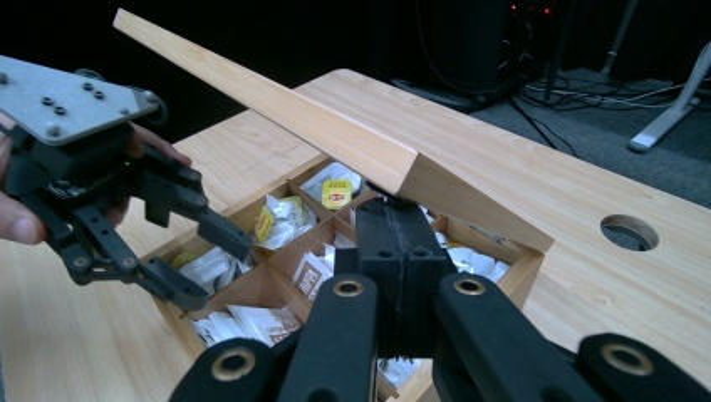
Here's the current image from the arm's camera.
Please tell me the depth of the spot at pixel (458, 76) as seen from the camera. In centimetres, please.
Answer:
About 179.6 cm.
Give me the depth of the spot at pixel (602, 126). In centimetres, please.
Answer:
About 165.8 cm.
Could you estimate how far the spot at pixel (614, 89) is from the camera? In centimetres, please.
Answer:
About 189.8 cm.
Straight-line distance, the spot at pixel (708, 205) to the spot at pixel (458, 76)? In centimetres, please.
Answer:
About 109.6 cm.
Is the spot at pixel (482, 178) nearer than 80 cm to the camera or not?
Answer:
Yes.
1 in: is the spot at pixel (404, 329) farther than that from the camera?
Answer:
Yes.
